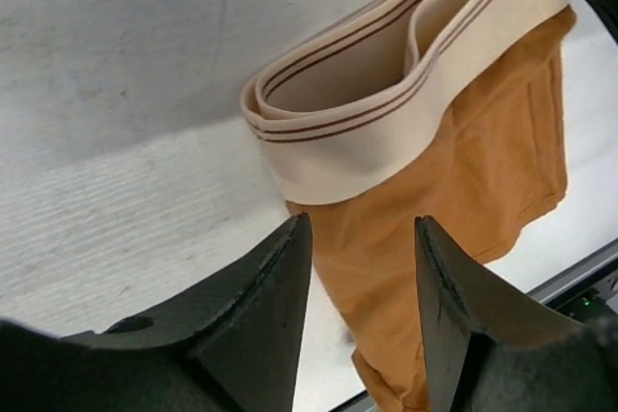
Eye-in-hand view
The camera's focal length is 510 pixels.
If the camera pans left, will the brown fabric at (490, 172) drift toward the middle of the frame? Return JSON. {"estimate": "no"}
If the robot turns its camera a little to the left, does the brown fabric at (490, 172) move toward the middle of the view? Return JSON. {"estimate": "no"}
